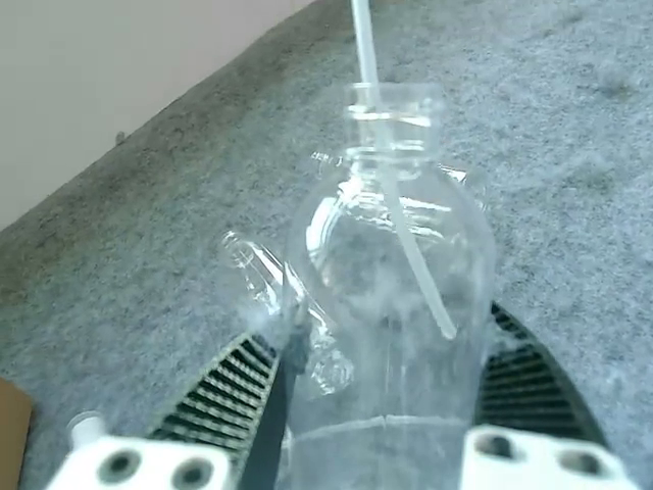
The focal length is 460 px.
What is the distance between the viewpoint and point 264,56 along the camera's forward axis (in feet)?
1.577

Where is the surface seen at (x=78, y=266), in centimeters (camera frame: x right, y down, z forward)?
(-17.9, 1.6, 33.4)

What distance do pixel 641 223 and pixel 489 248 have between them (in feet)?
0.238

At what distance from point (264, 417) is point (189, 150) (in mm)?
341

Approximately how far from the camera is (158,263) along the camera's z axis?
0.310m

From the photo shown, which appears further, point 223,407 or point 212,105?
point 212,105

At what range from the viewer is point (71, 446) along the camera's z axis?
0.232 metres

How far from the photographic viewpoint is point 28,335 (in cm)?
29.9

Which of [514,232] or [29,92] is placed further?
[29,92]

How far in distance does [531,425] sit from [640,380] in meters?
0.129

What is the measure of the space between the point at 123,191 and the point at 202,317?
177 mm

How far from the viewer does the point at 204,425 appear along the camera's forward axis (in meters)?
0.089

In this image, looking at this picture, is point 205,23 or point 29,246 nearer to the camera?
point 29,246

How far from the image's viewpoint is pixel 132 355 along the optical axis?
0.858 ft

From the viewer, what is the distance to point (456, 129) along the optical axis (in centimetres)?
31.5

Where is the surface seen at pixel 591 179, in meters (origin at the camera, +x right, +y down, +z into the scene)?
(0.145, -0.035, 0.252)

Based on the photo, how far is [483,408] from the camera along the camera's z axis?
9.0 cm
